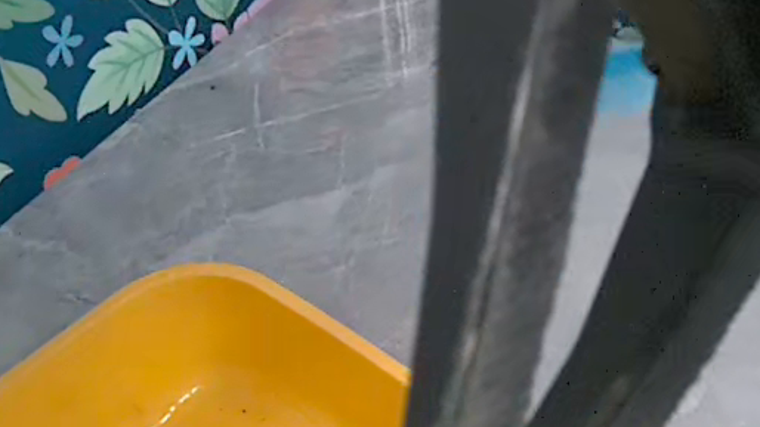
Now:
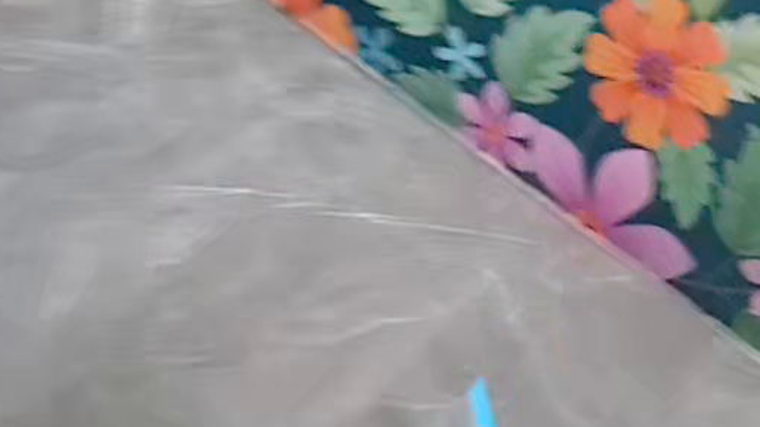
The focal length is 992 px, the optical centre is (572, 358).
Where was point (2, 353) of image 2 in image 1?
hidden
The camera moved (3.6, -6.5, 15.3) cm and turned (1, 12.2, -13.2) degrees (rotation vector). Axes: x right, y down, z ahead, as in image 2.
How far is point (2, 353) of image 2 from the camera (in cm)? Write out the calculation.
Same point in image 1: hidden, so can't triangulate
Estimated depth ≈ 39.5 cm
